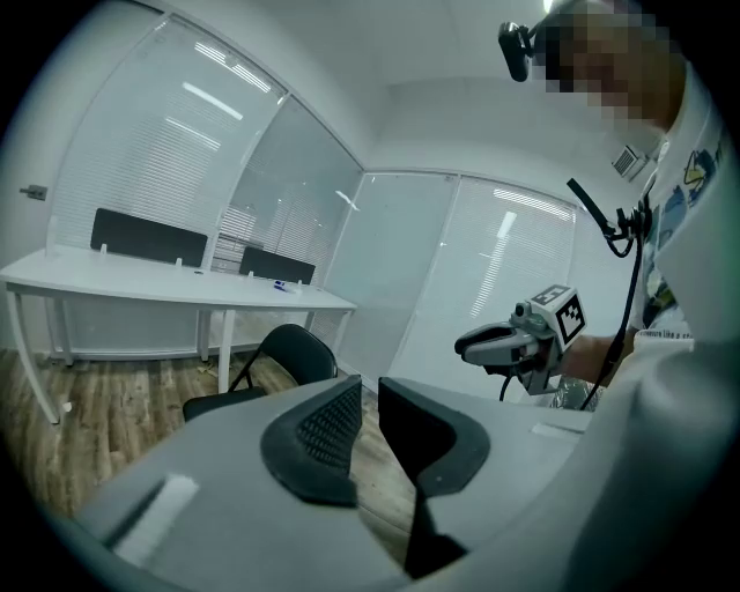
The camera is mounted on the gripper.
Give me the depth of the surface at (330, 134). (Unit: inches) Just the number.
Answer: 53.7
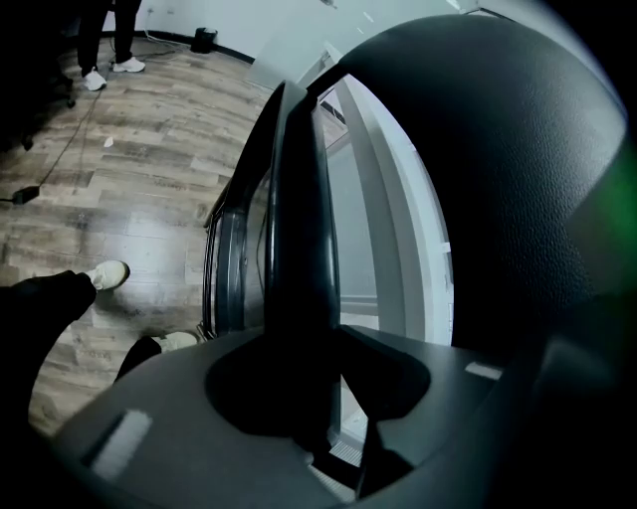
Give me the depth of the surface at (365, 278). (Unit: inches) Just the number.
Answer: 33.5
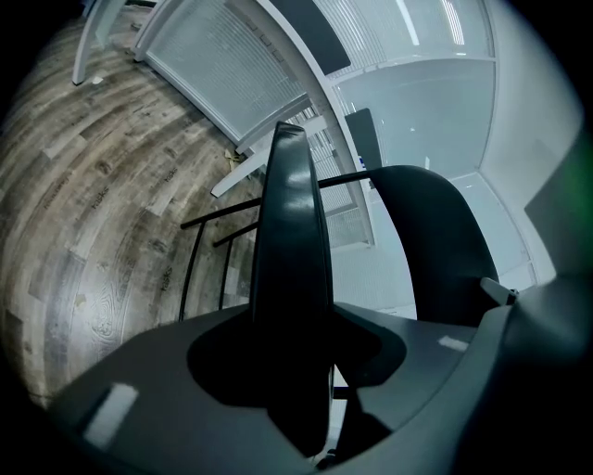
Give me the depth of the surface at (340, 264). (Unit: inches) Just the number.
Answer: 52.9
